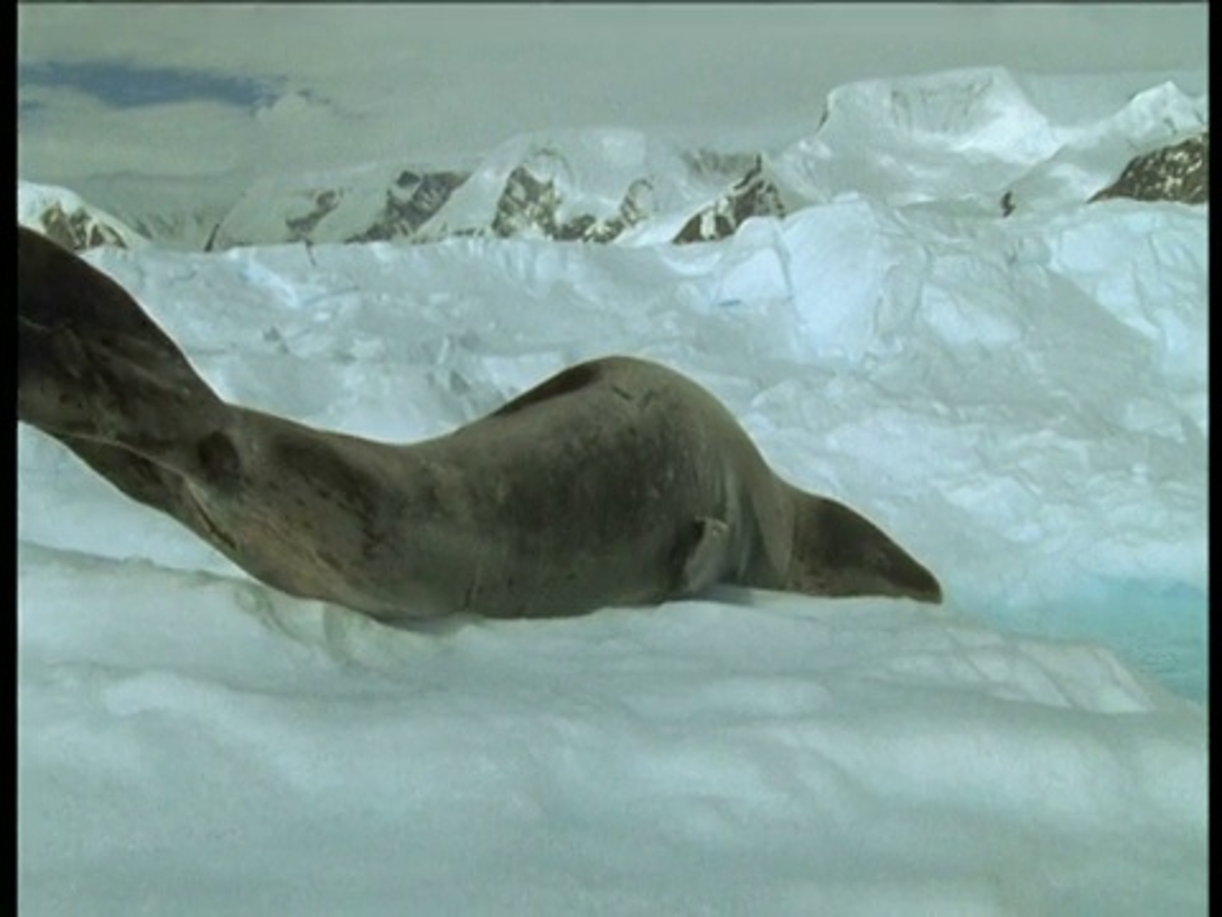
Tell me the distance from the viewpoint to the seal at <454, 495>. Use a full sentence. Measured from the camera, the seal at <454, 495> is 4.41m away.
